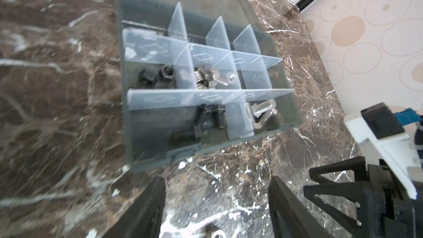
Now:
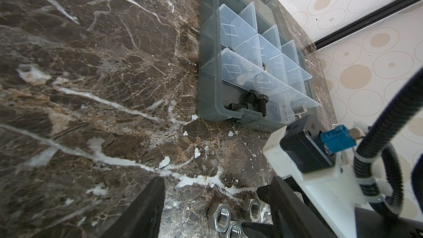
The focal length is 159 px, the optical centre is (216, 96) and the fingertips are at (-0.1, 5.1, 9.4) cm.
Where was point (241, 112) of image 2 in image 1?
[167, 156]
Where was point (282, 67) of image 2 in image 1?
[233, 68]
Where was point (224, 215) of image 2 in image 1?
out of view
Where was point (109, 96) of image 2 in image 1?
out of view
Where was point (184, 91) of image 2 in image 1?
[108, 143]
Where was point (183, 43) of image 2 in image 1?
[100, 84]
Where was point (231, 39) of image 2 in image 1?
[162, 56]
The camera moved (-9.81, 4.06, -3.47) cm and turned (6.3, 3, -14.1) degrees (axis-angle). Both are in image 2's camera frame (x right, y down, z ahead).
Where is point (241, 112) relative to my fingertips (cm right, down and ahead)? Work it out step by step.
Match in image 1: (167, 156)
Lens distortion: small
With the camera's turn undone = (167, 156) rotated by (-6.3, -3, 14.1) degrees = (139, 162)
Shift in x = 139 - 241 = -102 px
Pixels from centre = 139 - 216 = -77 px
Depth = (focal length * move right - pixels from centre * move ahead) / shift = (159 * (-9.81) - (-77) * (-3.47)) / (-102) = (-1559.79 - 267.19) / (-102) = -1826.98 / (-102) = 17.9 cm
Right of the camera = (x - centre x) * depth / focal length = (241 - 216) * 17.9 / 159 = 2.8 cm
Down from the camera = (y - centre y) * depth / focal length = (112 - 96) * 17.9 / 159 = 1.8 cm
From the fingertips = (right, down, depth) - fingertips = (2.8, 1.8, 17.9) - (-0.1, 5.1, 9.4) = (2.9, -3.3, 8.5) cm
Between the fingers? no
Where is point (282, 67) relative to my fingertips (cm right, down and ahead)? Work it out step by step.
Match in image 1: (233, 68)
Lens distortion: small
With the camera's turn undone = (233, 68) rotated by (-6.3, -3, 14.1) degrees = (229, 90)
Shift in x = 229 - 282 = -53 px
Pixels from centre = 229 - 216 = 13 px
Depth = (focal length * move right - pixels from centre * move ahead) / shift = (159 * (-9.81) - 13 * (-3.47)) / (-53) = (-1559.79 - (-45.11)) / (-53) = -1514.68 / (-53) = 28.6 cm
Right of the camera: about 12.0 cm
Down from the camera: about -4.8 cm
From the fingertips = (right, down, depth) - fingertips = (12.0, -4.8, 28.6) - (-0.1, 5.1, 9.4) = (12.1, -9.9, 19.2) cm
Between the fingers? no
